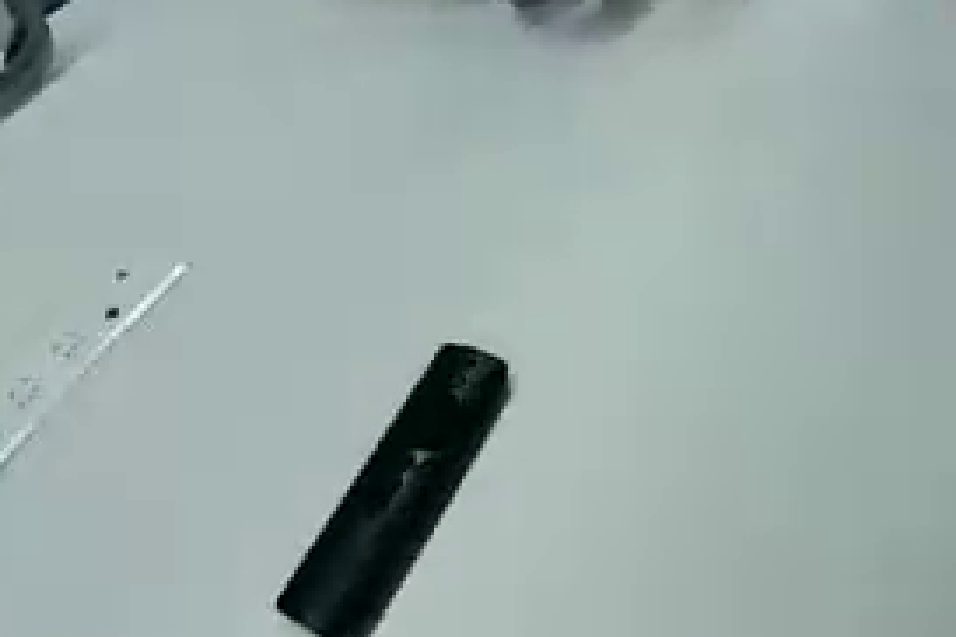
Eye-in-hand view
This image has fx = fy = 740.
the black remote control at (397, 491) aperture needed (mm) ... 40
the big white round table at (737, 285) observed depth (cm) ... 35
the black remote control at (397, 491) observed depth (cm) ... 31
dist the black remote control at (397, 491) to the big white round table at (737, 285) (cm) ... 20
